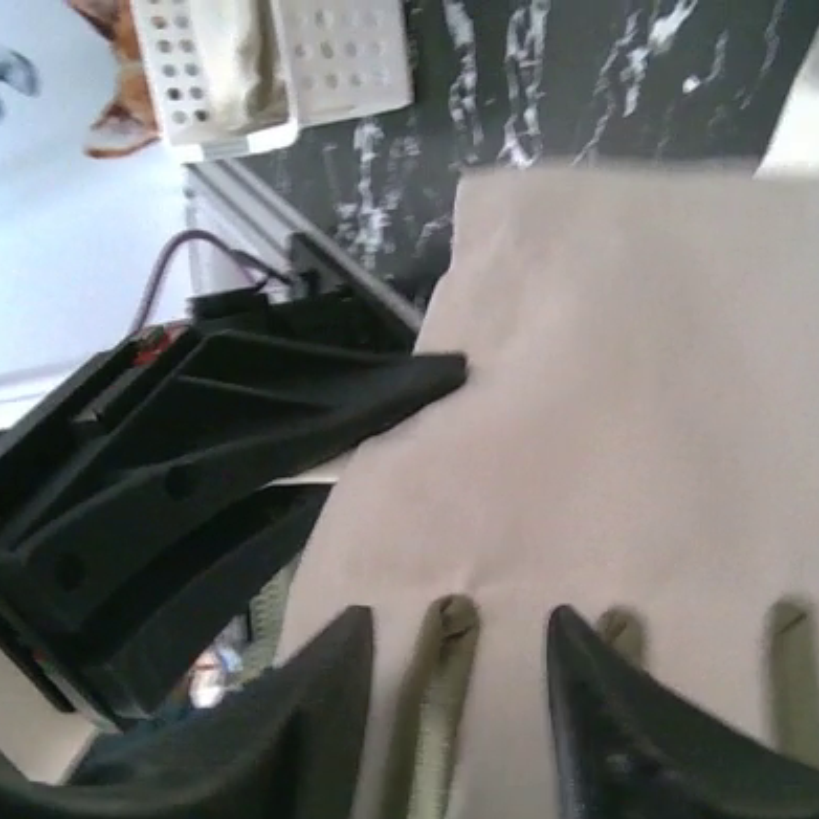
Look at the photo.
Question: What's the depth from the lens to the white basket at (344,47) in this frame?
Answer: Approx. 44.3 cm

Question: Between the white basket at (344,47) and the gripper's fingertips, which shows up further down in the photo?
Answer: The gripper's fingertips

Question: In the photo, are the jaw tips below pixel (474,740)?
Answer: No

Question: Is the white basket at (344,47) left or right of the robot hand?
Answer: Left

